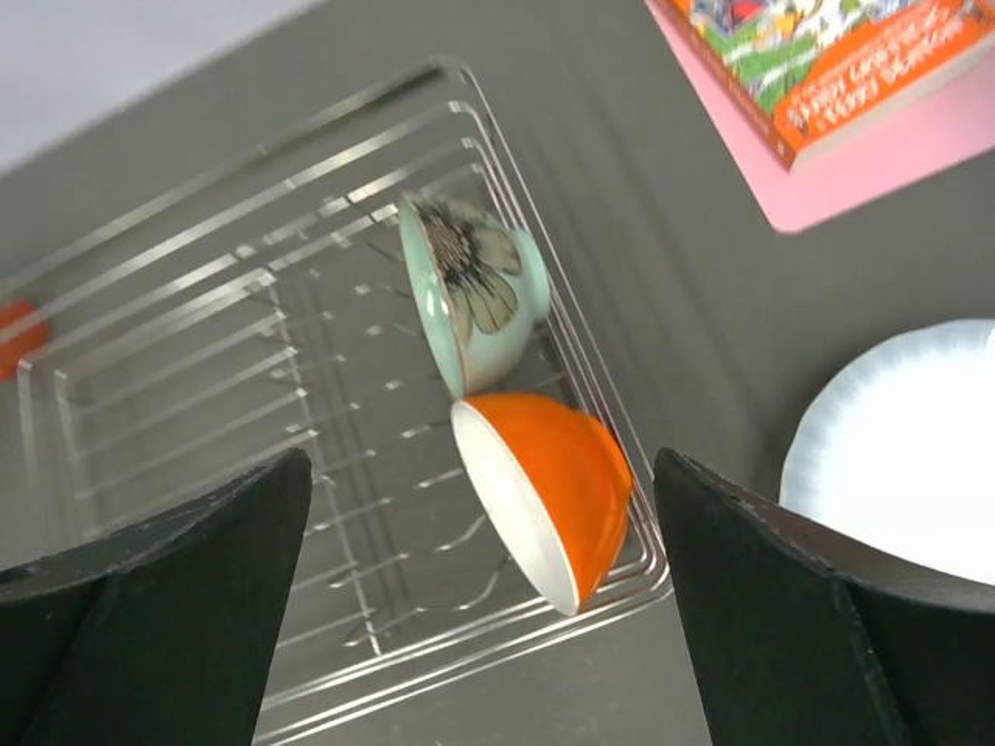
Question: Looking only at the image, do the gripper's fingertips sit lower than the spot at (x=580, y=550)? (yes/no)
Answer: no

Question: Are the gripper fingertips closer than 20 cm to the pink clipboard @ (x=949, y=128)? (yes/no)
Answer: no

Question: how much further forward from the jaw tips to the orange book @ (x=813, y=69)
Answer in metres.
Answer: around 0.312 m

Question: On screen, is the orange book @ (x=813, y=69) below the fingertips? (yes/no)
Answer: no

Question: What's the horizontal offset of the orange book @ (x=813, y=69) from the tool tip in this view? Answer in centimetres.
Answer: 20.4 cm right

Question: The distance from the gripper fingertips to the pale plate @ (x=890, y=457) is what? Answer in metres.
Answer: around 0.283 m

